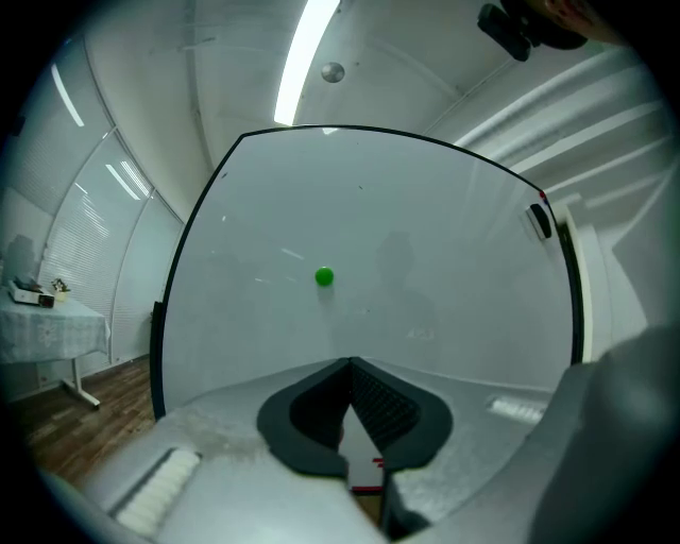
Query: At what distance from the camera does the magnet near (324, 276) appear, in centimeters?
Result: 25.8 centimeters
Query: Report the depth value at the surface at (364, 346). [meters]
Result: 0.233 meters
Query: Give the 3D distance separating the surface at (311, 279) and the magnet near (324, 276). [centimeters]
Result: 2.2 centimeters
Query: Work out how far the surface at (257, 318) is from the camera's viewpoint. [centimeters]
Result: 24.2 centimeters
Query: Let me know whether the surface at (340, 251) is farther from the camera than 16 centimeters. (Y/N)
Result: Y
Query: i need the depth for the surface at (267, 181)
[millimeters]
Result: 314 millimeters
